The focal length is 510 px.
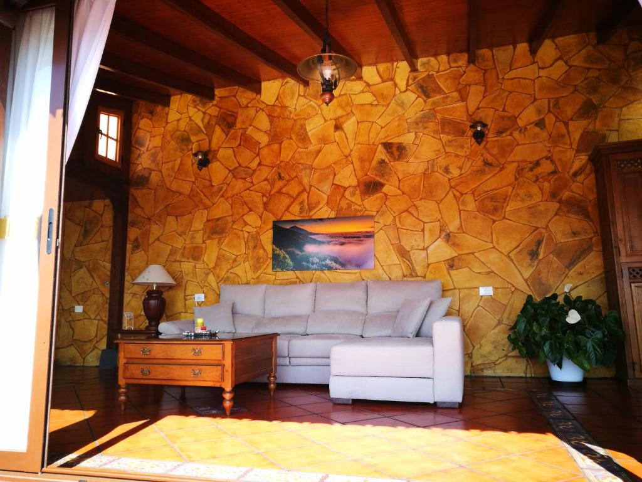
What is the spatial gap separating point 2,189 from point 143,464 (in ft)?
4.76

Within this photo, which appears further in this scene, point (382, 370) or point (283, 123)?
point (283, 123)

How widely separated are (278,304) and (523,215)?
9.07 feet

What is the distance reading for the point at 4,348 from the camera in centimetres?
229

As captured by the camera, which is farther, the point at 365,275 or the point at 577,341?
the point at 365,275

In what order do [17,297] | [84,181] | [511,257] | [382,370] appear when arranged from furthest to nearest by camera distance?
[84,181] → [511,257] → [382,370] → [17,297]

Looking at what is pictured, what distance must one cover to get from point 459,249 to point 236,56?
3305 mm

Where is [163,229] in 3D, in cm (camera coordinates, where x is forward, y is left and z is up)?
(666, 205, 15)

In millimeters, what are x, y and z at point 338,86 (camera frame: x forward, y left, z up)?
(6195, -217, 1875)

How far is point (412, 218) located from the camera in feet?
18.7

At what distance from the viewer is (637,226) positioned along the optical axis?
4680mm

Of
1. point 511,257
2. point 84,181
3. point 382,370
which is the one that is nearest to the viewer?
point 382,370

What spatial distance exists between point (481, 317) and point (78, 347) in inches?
205

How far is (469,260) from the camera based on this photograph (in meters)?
5.45

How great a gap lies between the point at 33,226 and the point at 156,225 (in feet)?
14.5

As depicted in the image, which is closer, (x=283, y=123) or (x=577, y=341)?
(x=577, y=341)

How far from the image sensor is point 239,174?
644 cm

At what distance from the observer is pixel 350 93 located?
611cm

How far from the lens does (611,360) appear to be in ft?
14.9

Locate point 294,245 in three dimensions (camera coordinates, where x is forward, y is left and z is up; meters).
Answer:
(6.06, 0.31, -0.05)

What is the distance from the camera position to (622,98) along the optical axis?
5230mm

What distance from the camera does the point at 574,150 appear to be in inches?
209

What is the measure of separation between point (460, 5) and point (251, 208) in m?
3.21
